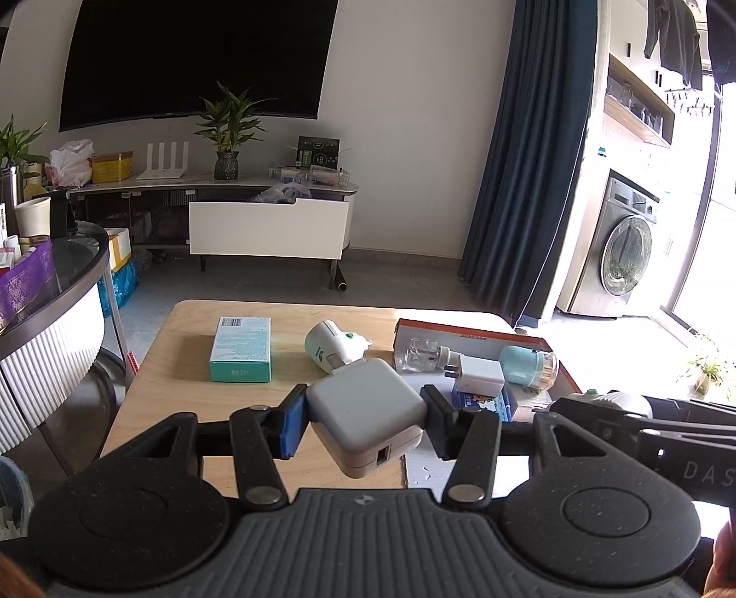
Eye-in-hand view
For this image, determine the depth of pixel (438, 58). (in meters)
=> 1.31 meters
Report the point-to-point distance between the grey charger at (366, 407) and pixel (121, 411). (in meters)
=> 0.31 meters
Of pixel (133, 291) and the grey charger at (366, 407), is the latter farther from the camera?
=> no
Give me the direct distance from the wooden table at (184, 391) to pixel (133, 291). (in meters)
=> 1.15 meters
